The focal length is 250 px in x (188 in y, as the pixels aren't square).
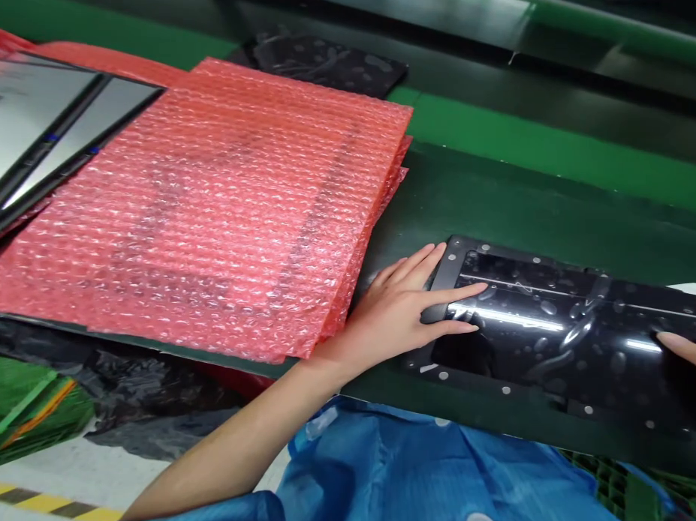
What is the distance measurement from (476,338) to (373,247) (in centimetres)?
16.4

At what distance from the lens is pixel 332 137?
21.7cm

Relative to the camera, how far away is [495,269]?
0.234 metres

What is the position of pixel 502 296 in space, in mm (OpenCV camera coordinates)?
(153, 49, 219)

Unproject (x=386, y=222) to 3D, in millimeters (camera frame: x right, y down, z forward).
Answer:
(45, -59, 290)

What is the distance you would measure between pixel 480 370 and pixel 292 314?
18.0 centimetres

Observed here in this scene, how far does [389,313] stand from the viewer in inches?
8.03

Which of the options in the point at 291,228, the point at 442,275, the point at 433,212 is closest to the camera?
the point at 291,228

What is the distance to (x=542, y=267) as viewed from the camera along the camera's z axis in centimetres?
22.1

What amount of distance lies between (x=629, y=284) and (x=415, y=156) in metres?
0.314

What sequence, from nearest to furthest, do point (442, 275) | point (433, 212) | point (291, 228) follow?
1. point (291, 228)
2. point (442, 275)
3. point (433, 212)

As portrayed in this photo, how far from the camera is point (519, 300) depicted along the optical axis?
0.213 metres

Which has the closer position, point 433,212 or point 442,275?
point 442,275

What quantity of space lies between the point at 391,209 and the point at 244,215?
0.517 feet

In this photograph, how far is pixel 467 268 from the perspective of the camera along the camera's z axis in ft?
0.791

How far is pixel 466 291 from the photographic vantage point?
221 millimetres

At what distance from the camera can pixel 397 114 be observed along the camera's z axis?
0.223 meters

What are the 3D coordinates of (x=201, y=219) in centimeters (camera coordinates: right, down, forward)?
(-9.4, -3.7, 20.2)

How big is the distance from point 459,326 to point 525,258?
0.126 metres

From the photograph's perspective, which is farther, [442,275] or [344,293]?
[442,275]

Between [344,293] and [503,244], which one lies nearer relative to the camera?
[344,293]

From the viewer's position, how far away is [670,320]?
16.3cm

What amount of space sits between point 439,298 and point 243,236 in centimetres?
16.4
